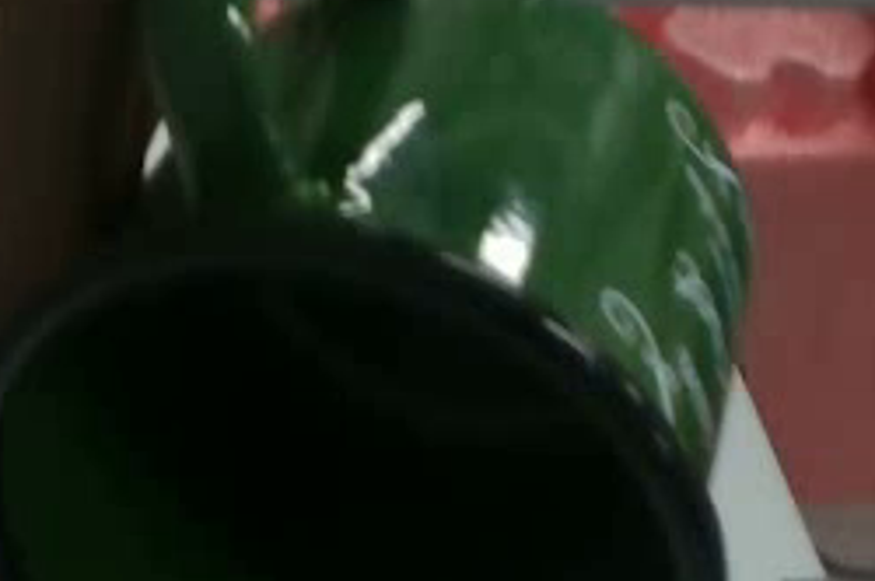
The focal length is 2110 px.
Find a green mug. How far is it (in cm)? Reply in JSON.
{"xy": [337, 467], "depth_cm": 31.3}
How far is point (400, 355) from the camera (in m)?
0.318
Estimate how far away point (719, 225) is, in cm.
26.8
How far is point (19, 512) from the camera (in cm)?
26.0
